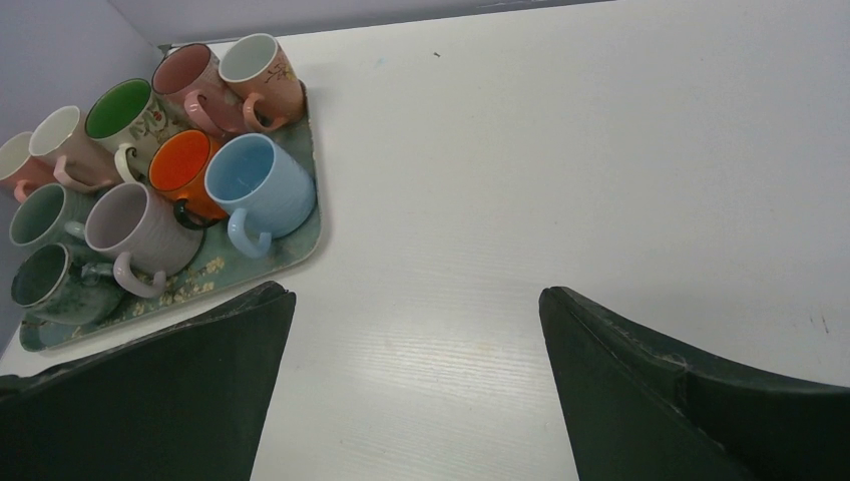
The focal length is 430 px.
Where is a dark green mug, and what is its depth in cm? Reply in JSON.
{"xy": [48, 281], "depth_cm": 51.1}
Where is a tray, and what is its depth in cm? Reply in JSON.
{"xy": [301, 237], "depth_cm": 51.7}
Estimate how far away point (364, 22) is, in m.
0.665
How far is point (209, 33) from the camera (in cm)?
76.0
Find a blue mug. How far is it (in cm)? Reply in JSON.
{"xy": [263, 185], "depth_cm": 45.5}
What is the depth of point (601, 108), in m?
0.480
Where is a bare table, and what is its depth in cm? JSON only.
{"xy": [417, 297], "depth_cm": 45.0}
